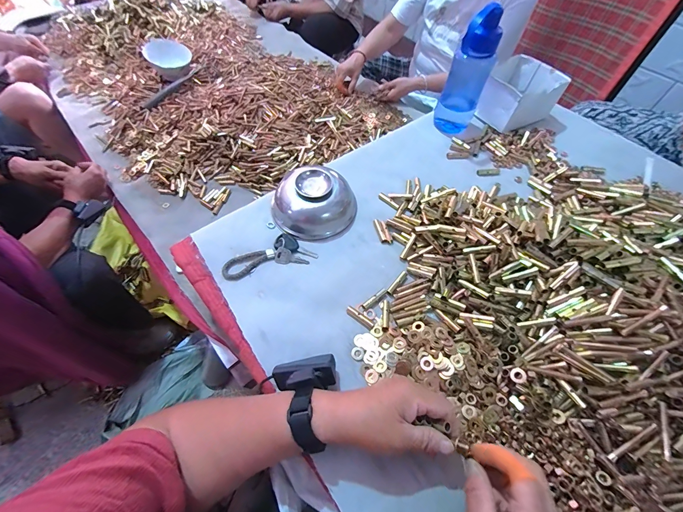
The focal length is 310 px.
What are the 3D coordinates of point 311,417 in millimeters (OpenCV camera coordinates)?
(-29, 158, 298)

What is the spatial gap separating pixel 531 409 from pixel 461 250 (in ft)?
0.69

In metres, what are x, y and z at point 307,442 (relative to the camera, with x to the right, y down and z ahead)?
(-0.033, 0.178, 0.294)

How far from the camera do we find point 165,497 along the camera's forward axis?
260mm

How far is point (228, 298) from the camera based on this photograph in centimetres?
43.2

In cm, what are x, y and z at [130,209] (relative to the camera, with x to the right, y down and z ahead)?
(-52.7, -11.7, 76.6)

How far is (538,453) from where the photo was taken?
333mm

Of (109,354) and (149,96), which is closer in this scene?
(109,354)

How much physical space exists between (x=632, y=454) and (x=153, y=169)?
105.7cm

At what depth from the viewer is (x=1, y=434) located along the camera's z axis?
861 mm

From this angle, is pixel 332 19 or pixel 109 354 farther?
pixel 332 19

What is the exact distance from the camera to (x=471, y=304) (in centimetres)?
41.6

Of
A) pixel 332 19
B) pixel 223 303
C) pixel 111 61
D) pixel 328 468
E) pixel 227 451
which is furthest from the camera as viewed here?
pixel 332 19

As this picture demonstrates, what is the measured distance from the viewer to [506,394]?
35.9 centimetres

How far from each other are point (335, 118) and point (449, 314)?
2.357 ft

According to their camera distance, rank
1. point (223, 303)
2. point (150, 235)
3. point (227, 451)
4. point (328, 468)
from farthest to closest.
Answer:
point (150, 235) → point (223, 303) → point (328, 468) → point (227, 451)

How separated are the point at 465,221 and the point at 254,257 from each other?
321 millimetres

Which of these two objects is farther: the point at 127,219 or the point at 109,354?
the point at 109,354

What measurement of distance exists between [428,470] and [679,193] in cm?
67.0

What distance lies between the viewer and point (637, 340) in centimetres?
34.6

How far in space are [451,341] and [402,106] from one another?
903mm

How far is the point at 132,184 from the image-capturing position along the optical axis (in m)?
0.82

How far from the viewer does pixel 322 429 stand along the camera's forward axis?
292 millimetres
